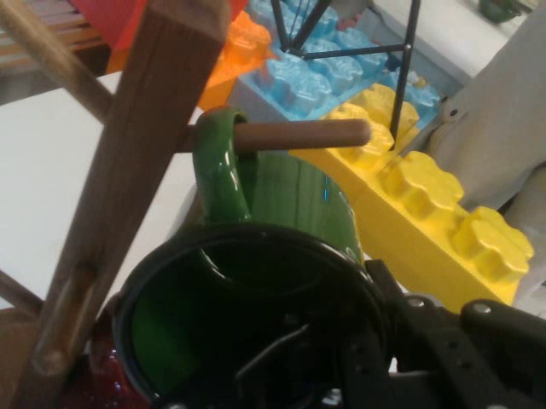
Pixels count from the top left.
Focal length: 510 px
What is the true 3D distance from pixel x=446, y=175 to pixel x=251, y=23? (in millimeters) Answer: 471
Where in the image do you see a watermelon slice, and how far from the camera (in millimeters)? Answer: Not in this picture
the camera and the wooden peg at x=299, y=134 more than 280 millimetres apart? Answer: No
